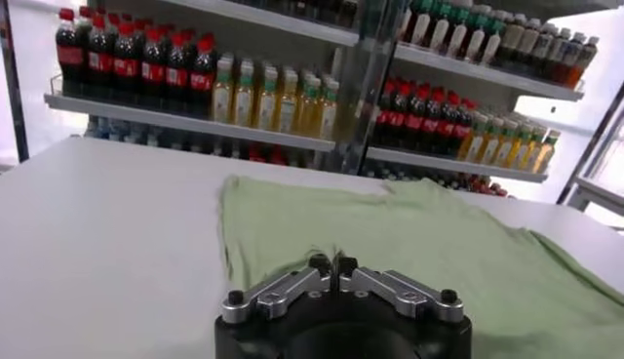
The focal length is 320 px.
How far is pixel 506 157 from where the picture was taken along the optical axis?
1.33 m

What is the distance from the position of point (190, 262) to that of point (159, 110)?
800mm

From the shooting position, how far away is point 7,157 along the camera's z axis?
5.185 feet

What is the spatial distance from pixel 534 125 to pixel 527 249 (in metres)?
1.02

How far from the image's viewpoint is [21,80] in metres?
1.39

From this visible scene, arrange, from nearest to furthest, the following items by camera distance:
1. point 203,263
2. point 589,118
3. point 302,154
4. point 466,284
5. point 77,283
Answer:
point 77,283 → point 203,263 → point 466,284 → point 302,154 → point 589,118

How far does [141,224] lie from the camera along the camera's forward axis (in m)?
0.39

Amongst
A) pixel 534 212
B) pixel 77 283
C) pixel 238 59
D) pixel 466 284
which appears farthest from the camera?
pixel 238 59

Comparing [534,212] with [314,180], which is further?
[534,212]

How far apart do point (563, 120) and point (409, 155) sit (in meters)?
1.10

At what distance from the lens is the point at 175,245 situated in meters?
0.37

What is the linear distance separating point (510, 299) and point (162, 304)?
416 mm

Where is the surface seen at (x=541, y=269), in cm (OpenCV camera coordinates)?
(36.4, 13.4, 50.5)

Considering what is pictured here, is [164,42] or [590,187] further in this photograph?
[590,187]

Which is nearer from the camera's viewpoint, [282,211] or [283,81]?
[282,211]

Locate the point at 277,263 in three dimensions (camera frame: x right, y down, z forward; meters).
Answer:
(-0.041, 0.092, 0.376)

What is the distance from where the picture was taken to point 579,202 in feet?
4.03

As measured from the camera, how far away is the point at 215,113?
1.04 m

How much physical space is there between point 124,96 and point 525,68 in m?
1.43

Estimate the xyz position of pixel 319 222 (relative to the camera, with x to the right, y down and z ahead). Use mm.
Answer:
(11, 57, 486)

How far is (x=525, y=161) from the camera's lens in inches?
53.29

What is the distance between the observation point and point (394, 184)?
0.68 meters

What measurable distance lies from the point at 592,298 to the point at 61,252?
0.68 m
